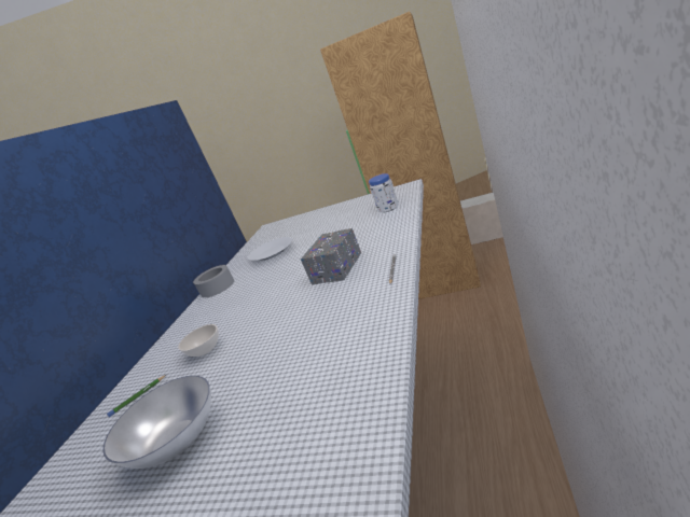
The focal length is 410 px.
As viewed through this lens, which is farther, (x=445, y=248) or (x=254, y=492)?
(x=445, y=248)

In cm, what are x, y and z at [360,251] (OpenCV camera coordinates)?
(4.2, -1.9, 110.1)

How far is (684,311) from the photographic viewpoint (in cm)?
21.0

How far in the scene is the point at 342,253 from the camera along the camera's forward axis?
3.298ft

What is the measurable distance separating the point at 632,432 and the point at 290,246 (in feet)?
3.616

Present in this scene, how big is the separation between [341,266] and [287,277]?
21.2 centimetres

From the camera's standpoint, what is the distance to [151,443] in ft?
2.268

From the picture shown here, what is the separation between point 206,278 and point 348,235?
49.9 centimetres

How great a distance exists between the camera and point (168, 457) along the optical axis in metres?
0.610

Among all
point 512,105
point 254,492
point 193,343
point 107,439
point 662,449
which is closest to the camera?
point 662,449

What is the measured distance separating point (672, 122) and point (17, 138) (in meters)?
1.210

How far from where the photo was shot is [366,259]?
3.485 feet

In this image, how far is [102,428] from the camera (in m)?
0.793

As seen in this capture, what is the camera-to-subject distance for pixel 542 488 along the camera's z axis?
1.319 meters

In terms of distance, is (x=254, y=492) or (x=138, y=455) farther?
(x=138, y=455)

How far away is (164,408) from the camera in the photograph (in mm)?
735

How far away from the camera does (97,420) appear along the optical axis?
32.45 inches

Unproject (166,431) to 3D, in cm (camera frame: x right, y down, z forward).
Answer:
(-30.5, 29.6, 70.8)

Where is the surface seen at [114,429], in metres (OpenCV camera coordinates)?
(-0.377, 0.280, 0.678)

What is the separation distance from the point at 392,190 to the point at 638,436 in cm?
102.7

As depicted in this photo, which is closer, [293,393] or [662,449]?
[662,449]

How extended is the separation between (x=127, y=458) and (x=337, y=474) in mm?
359

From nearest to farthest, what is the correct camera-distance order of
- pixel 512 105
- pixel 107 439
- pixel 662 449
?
pixel 662 449 < pixel 512 105 < pixel 107 439
